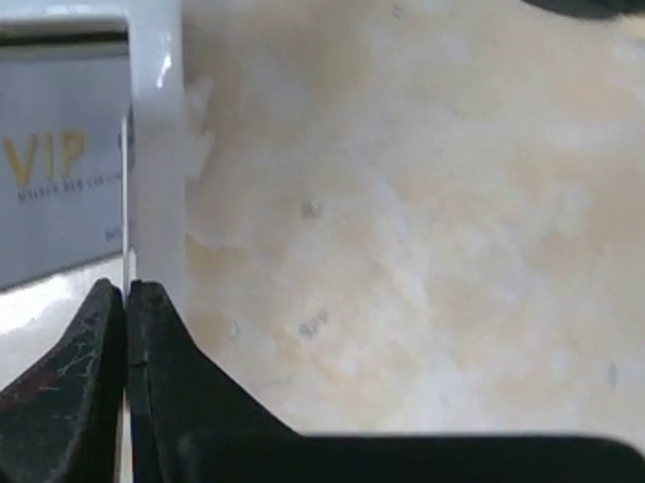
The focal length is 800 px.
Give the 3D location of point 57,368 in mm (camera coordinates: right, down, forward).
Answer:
(-33, 16, 96)

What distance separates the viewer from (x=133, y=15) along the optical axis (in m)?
0.152

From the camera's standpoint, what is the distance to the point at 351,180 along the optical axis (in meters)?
0.246

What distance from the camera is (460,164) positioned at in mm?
246

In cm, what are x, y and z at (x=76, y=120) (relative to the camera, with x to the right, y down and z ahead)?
(-6.0, -2.9, 18.5)

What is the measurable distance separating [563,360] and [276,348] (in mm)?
87

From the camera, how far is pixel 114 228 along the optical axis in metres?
0.205

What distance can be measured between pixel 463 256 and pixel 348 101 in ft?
0.193

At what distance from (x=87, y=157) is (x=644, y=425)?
19.1 centimetres

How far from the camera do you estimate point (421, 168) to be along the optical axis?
0.246m

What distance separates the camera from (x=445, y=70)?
0.781 ft

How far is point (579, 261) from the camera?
10.13 inches

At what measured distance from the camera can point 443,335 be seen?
262mm

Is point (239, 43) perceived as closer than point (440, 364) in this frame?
Yes

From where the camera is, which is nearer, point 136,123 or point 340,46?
point 136,123

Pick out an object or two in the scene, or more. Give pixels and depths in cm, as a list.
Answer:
- grey VIP card (17,179): 17.4 cm

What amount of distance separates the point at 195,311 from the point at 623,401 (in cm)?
13.4

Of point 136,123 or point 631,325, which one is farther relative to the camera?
point 631,325
